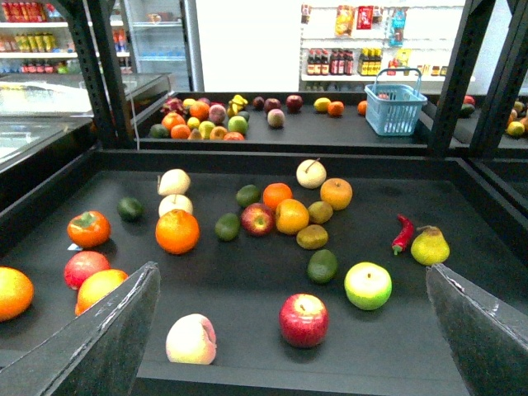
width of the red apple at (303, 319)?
0.079m.

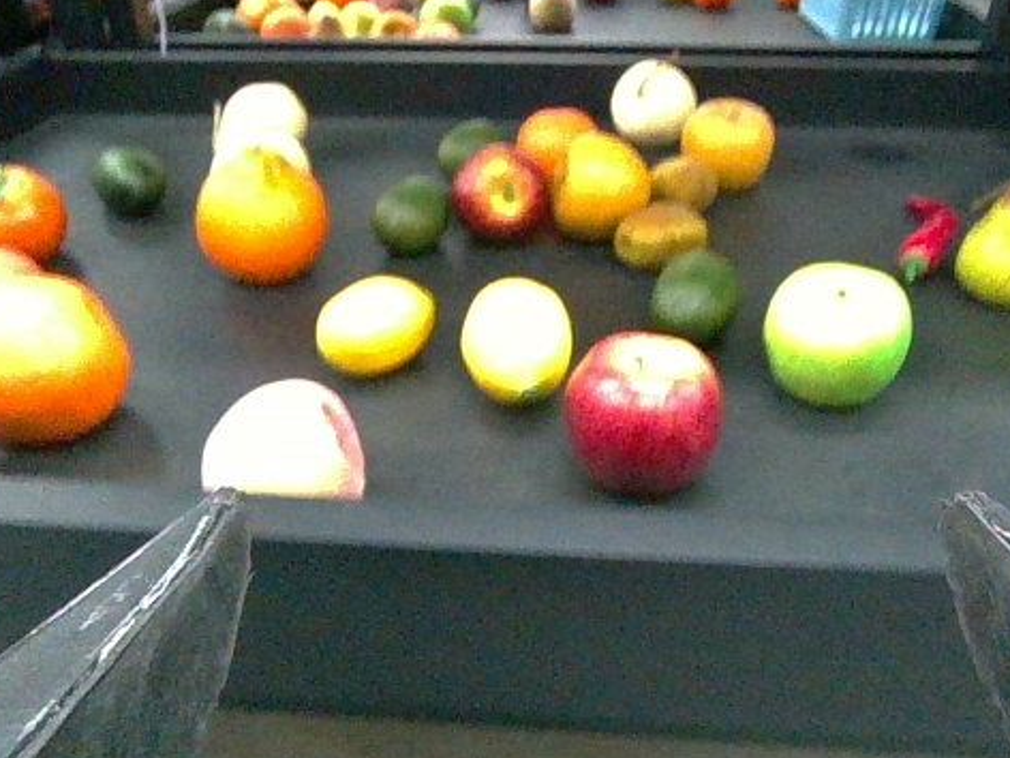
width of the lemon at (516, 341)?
0.069m.

